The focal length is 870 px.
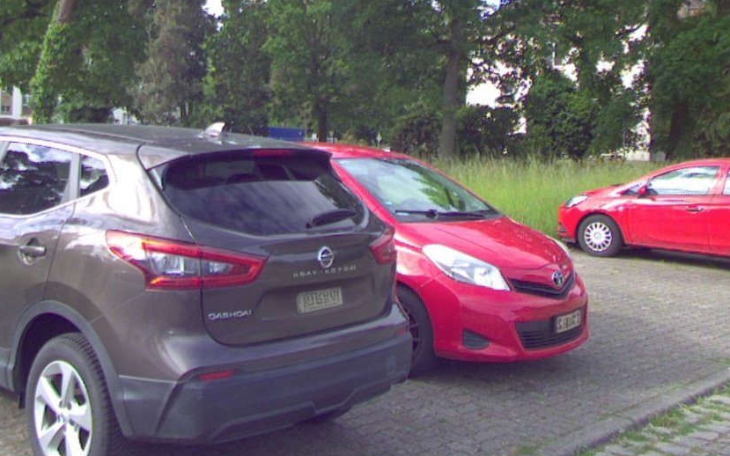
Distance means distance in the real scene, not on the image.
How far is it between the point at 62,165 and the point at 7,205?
0.42 metres

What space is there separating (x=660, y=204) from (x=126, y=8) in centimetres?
2112

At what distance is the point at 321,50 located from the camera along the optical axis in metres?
59.9

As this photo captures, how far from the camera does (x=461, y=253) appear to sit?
585 centimetres

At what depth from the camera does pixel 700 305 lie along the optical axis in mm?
9504

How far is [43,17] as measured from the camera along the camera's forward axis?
28.7 meters

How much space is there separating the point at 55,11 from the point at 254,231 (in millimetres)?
25890

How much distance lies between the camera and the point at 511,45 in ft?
132

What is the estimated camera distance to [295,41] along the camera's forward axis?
195 feet

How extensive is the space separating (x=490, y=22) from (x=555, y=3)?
2.54 m

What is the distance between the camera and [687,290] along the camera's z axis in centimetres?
1036

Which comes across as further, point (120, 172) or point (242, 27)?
point (242, 27)

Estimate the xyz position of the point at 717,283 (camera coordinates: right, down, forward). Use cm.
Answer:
(403, 58, 1112)

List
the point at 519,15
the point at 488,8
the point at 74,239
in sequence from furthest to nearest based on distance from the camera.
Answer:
the point at 488,8
the point at 519,15
the point at 74,239

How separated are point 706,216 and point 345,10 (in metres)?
24.6

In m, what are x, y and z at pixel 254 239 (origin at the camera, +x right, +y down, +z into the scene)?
(-0.52, 0.05, 4.07)

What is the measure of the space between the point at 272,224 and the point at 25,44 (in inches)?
1081

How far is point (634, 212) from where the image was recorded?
13.0 m

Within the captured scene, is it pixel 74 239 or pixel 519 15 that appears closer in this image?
pixel 74 239

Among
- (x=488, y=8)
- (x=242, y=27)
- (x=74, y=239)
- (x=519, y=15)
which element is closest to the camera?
(x=74, y=239)

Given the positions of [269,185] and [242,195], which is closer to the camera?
[242,195]

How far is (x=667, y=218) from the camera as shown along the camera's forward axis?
501 inches

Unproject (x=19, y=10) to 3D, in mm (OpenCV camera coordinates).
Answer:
(-11903, -7210, 28389)
